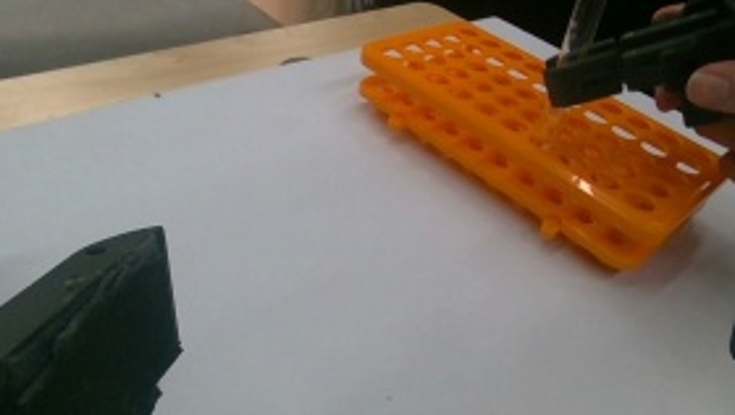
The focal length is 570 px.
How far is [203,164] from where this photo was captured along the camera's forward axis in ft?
1.203

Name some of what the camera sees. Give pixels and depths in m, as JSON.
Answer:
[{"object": "tube", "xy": [586, 11], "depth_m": 0.315}, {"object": "orange rack", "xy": [494, 90], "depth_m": 0.396}]

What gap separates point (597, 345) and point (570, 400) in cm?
4.3

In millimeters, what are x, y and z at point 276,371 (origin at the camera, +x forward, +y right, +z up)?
(256, -41, -74)

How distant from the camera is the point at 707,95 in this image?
0.269 m

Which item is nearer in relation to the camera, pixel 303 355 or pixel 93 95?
pixel 303 355

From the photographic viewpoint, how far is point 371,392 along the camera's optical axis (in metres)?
0.253

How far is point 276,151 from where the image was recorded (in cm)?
38.8

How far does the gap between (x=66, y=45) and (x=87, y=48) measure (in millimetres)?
66

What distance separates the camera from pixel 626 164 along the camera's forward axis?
0.345 metres

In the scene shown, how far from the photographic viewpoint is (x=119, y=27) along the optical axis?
2.008 meters

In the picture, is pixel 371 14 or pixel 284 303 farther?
pixel 371 14

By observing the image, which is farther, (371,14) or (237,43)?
(371,14)

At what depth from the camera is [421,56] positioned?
42.5cm

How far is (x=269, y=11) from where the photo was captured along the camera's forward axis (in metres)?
2.244

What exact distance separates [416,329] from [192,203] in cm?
15.0

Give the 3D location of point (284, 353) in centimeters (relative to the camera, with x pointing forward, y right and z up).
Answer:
(26.4, -3.8, -6.8)

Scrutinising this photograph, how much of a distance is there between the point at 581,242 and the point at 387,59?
18.7cm
